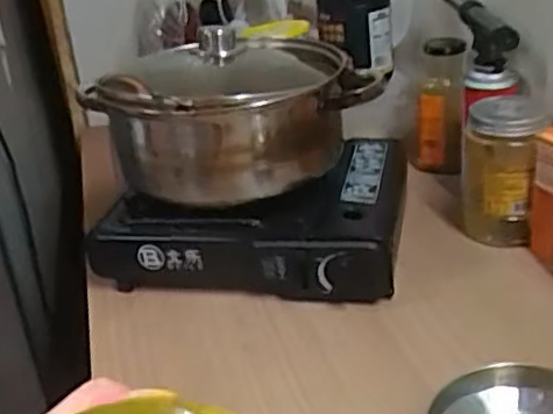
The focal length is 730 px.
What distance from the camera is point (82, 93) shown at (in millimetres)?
837

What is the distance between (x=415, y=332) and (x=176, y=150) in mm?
293

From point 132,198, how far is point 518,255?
43.3 cm

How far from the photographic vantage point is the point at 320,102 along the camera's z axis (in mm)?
728

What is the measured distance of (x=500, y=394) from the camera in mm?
594

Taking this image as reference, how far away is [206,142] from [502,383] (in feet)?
1.125

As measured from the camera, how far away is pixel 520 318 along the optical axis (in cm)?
69.1

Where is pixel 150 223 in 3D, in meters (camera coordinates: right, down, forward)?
(-0.137, 0.018, 0.797)

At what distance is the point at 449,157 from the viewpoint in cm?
96.7

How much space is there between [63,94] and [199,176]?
0.730 meters

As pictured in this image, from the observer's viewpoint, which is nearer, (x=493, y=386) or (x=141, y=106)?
(x=493, y=386)

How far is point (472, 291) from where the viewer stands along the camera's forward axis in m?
0.759

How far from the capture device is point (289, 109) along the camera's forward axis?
0.698m

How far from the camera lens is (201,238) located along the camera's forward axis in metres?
0.776

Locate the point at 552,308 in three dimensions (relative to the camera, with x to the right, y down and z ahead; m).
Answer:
(0.270, 0.100, 0.707)

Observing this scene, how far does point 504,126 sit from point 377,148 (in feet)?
0.557

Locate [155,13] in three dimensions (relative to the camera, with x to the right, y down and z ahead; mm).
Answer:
(-168, -270, 1019)

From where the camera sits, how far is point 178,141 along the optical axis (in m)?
0.706

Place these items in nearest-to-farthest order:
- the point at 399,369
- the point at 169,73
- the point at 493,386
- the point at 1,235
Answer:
the point at 493,386, the point at 399,369, the point at 169,73, the point at 1,235

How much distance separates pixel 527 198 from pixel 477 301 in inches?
5.84

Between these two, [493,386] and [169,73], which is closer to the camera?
[493,386]

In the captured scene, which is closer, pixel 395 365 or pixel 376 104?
pixel 395 365

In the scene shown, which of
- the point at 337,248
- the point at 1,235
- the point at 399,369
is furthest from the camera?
the point at 1,235
